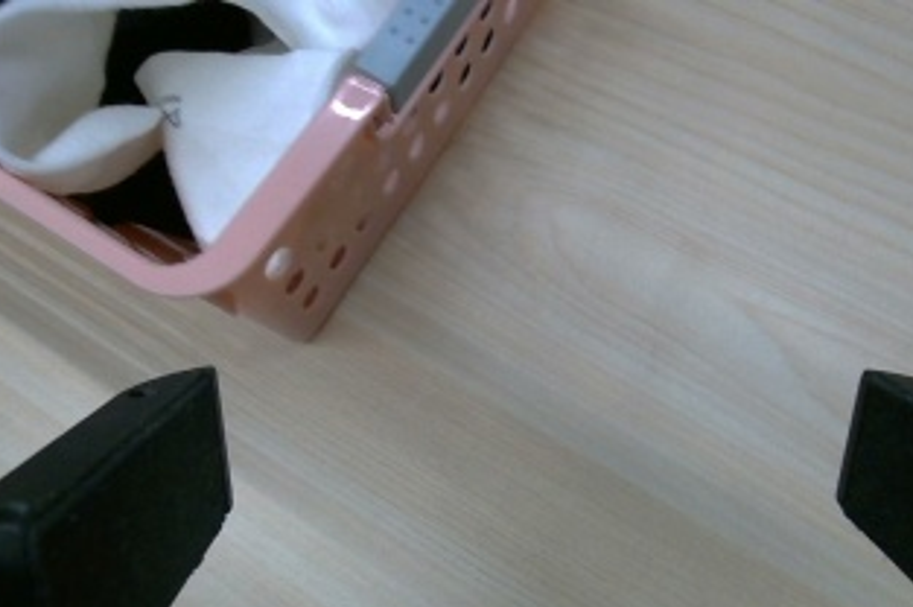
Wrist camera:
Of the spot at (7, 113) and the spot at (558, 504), the spot at (7, 113) is higher.
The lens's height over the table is 20.4 centimetres.
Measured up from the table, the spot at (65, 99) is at 3.6 centimetres.
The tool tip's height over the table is 9.3 centimetres.
